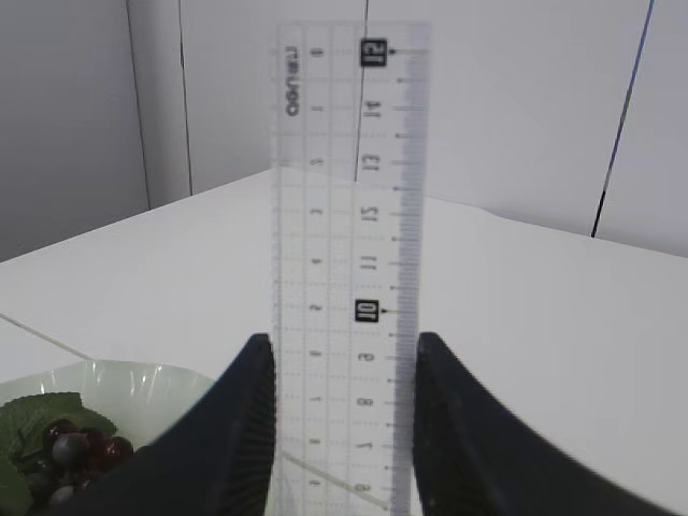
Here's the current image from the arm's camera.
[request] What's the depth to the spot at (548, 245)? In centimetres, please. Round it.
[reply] 71
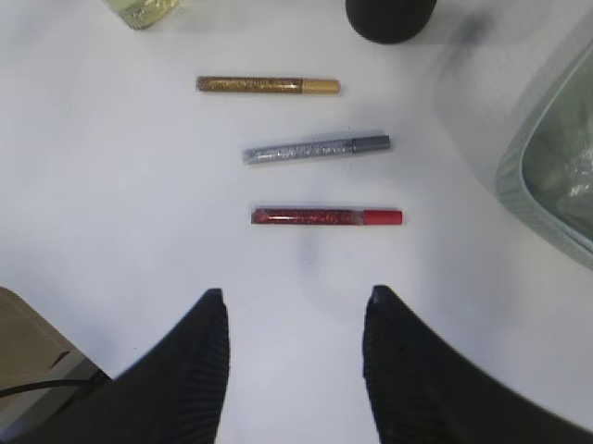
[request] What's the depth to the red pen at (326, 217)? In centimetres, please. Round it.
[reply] 39
